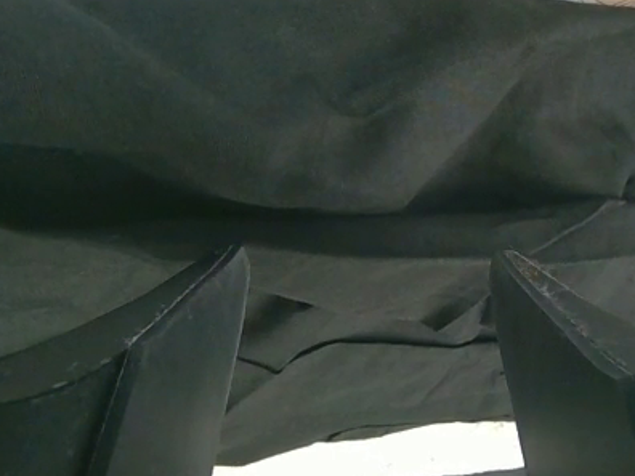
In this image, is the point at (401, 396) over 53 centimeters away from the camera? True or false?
false
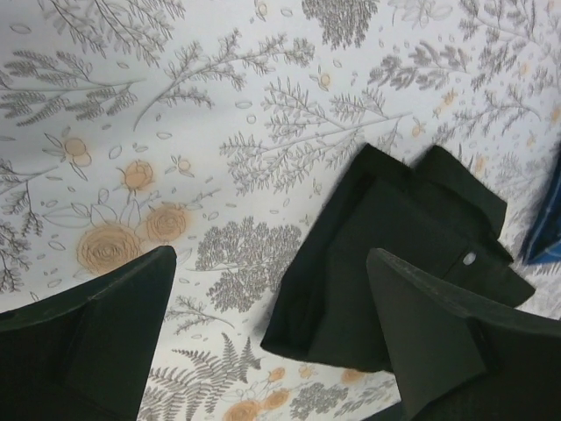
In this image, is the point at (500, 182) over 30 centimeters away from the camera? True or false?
true
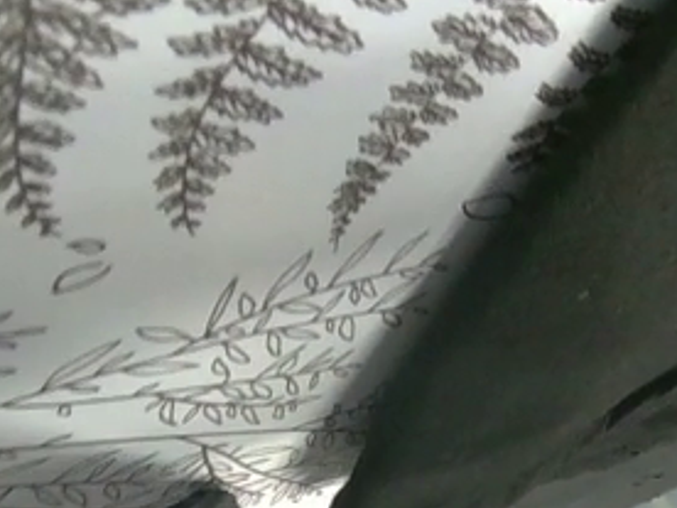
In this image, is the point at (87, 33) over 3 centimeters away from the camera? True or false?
true
